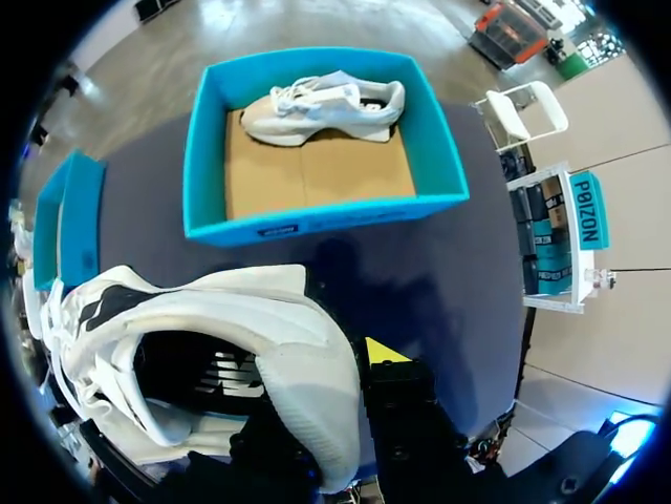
<question>What's the camera's distance to the surface at column 474, row 306? Report lengths in millimeters.</question>
<answer>about 428 millimeters</answer>
<question>How far away does the surface at column 410, row 140 sit from the point where this was shot? Report lengths in millimeters.</question>
<answer>about 374 millimeters</answer>
<question>Say how far the surface at column 447, row 90 is from the surface at column 474, row 306. Report lengths in millimeters.</question>
<answer>about 1925 millimeters</answer>
<question>When you look at this photo, can you tell me which of the two, the surface at column 251, row 113 or the surface at column 246, row 331, is positioned farther away from the camera that took it?</question>
<answer>the surface at column 251, row 113</answer>
<question>What distance separates the surface at column 397, row 341 from the camera? Report lengths in millimeters.</question>
<answer>about 391 millimeters</answer>
<question>What distance is the surface at column 447, row 90 from the camera at? Report lengths in millimeters.</question>
<answer>about 1382 millimeters</answer>
<question>depth of the surface at column 512, row 314
Report lengths in millimeters.</question>
<answer>about 458 millimeters</answer>
<question>Work out how far the surface at column 246, row 331 is from the surface at column 251, row 113. Report lengths in millimeters.</question>
<answer>about 360 millimeters</answer>
